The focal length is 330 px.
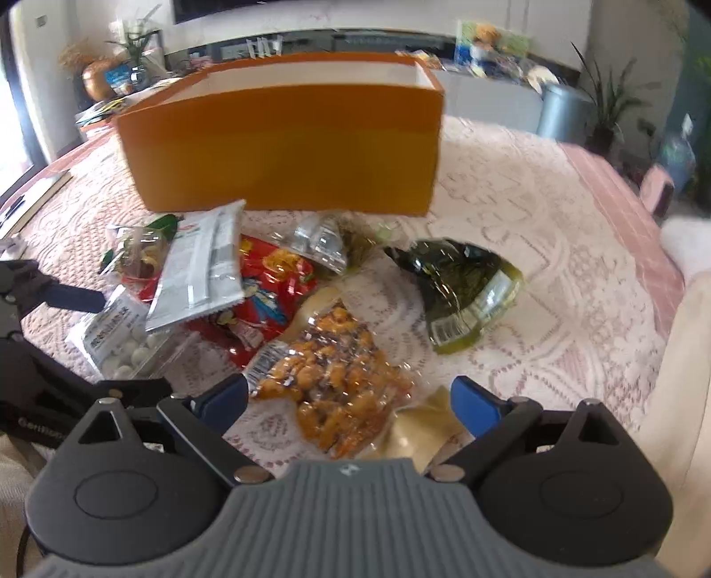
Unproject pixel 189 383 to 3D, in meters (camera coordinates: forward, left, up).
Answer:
(0.180, 0.100, -0.050)

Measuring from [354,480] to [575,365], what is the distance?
0.650 feet

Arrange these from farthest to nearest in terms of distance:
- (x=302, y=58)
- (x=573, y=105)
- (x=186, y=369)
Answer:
(x=573, y=105) > (x=302, y=58) > (x=186, y=369)

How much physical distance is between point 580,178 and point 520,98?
131.3 cm

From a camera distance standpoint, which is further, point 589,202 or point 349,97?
point 589,202

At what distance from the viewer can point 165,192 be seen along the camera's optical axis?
278 millimetres

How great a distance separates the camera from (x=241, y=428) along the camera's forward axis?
0.164m

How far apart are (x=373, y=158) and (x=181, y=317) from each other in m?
0.180

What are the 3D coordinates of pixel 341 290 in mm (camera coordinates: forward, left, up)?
(227, 8, 7)

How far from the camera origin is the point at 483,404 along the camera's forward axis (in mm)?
102

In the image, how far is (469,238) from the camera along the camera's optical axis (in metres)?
0.260

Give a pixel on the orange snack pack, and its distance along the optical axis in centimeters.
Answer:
[337,378], 15.7 centimeters

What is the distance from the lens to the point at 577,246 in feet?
0.860

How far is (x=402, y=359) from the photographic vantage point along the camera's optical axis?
19.3 centimetres

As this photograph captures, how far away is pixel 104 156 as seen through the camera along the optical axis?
444 millimetres

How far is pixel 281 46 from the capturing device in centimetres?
142.3

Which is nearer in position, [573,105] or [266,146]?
[266,146]

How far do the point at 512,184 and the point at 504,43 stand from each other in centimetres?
162.2
